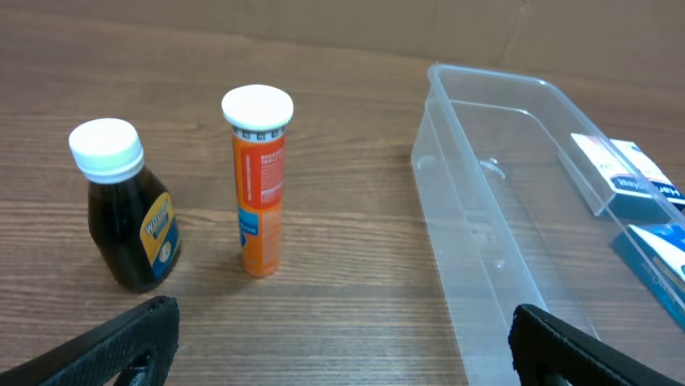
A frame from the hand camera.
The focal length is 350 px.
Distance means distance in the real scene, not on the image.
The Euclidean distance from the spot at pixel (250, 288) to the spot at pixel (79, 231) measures 14 cm.
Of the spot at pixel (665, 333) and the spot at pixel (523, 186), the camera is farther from the spot at pixel (523, 186).
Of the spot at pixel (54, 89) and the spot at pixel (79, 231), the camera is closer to the spot at pixel (79, 231).
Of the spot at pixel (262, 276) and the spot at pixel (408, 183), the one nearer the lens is the spot at pixel (262, 276).
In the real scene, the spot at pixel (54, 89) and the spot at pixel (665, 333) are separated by 59 cm, point to point.
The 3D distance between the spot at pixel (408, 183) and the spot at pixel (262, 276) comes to 17 cm.
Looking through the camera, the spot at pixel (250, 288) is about 25 cm away.
